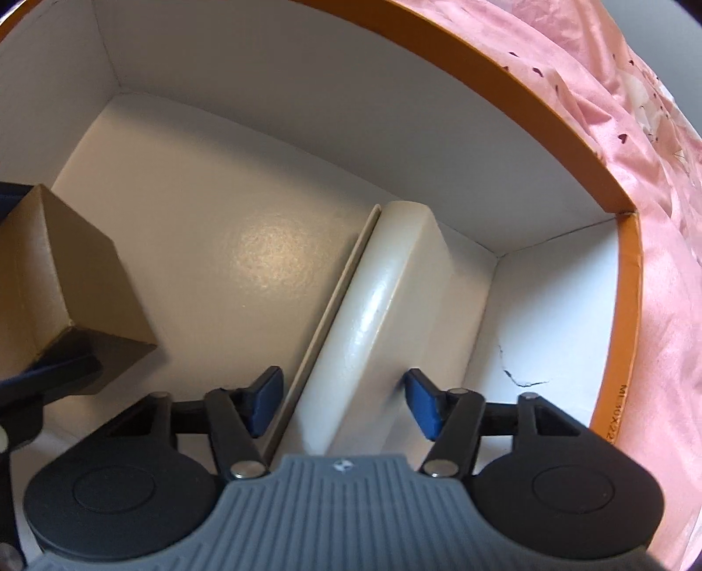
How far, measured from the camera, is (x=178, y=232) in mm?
162

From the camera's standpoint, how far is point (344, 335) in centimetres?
12.1

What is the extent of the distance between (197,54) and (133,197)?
88 millimetres

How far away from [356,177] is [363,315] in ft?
0.336

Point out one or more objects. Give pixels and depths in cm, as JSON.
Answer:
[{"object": "white flat case", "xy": [382, 303], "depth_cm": 12.0}]

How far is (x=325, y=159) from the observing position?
0.182 m

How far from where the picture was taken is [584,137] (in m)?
0.198

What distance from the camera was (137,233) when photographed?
155 mm

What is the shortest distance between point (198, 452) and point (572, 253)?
0.210 m

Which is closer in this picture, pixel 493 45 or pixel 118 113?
pixel 118 113

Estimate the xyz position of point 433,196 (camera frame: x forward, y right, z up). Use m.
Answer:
(0.175, 0.049, 0.056)

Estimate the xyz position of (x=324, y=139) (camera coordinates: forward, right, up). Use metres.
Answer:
(0.163, -0.011, 0.084)

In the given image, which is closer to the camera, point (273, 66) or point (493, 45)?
point (273, 66)

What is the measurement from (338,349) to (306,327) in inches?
2.33

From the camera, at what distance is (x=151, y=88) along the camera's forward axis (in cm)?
15.1

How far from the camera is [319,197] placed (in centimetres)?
18.3

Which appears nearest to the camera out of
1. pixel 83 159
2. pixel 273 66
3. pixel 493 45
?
pixel 273 66

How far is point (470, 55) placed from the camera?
3.27 inches
